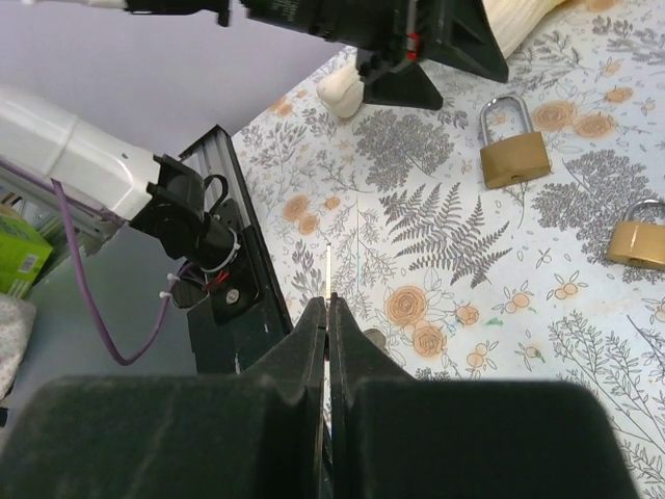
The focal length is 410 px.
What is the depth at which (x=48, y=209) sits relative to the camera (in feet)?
2.324

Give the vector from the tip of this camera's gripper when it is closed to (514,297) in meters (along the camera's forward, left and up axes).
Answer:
(0.182, -0.150, -0.016)

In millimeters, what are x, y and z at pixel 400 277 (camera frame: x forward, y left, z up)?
(395, -65, -22)

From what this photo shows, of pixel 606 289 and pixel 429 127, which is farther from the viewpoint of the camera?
pixel 429 127

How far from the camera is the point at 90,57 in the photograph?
601 mm

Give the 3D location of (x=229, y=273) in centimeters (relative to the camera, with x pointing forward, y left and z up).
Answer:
(51.7, 13.1, -2.5)

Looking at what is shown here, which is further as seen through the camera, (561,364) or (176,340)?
(176,340)

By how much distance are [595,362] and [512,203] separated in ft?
0.506

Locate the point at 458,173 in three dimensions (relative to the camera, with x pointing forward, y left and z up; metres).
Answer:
(0.422, -0.130, 0.084)

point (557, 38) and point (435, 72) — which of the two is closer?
point (557, 38)

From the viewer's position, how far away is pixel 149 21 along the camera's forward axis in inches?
23.28

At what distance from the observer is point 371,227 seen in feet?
1.460

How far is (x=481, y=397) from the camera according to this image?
0.034m

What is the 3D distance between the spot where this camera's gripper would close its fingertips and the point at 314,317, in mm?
28

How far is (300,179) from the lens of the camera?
55.0 cm

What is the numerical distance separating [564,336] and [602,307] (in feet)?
0.112

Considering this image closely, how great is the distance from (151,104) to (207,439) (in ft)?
2.483

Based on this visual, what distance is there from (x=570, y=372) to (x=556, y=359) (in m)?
0.013

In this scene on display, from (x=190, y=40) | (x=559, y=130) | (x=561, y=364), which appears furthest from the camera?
(x=190, y=40)

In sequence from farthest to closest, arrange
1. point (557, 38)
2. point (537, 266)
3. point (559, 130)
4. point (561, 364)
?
1. point (557, 38)
2. point (559, 130)
3. point (537, 266)
4. point (561, 364)

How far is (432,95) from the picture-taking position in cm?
40.9

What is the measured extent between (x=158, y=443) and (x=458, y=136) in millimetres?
463

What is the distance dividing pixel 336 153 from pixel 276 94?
0.879 feet

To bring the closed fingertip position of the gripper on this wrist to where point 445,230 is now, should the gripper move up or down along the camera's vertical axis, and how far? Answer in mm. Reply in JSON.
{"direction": "up", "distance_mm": 42}

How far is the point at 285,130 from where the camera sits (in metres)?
0.628

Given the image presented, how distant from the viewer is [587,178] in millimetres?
349

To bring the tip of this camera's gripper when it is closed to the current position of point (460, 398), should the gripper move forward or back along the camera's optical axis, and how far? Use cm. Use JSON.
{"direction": "back", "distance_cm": 11.6}
